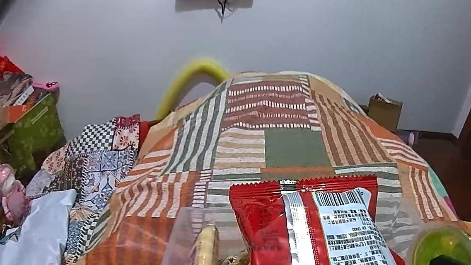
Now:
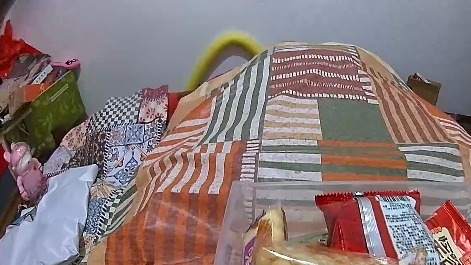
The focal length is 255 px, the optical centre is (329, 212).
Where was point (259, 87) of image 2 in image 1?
[215, 120]
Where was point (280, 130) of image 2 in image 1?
[229, 160]
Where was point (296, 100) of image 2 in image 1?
[246, 131]
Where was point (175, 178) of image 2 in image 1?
[141, 204]
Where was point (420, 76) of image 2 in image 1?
[381, 97]
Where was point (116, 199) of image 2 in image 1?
[93, 222]
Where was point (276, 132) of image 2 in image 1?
[225, 162]
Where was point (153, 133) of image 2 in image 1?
[126, 161]
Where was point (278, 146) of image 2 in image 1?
[226, 175]
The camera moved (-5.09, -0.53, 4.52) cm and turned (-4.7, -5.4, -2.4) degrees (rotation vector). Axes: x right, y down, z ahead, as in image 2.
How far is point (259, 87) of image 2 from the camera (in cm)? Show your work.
In image 1: (215, 120)
Lens distortion: too large to triangulate
Estimated depth ~ 41.1 cm
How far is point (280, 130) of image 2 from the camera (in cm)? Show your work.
In image 1: (229, 160)
Lens distortion: too large to triangulate
Estimated depth ~ 34.6 cm
